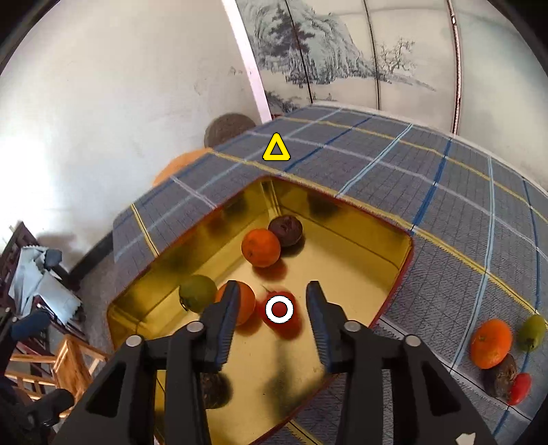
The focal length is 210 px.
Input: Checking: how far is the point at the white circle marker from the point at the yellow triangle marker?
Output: 33.6 cm
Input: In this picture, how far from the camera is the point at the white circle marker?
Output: 15.0 cm
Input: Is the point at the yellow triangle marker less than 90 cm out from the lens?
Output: yes
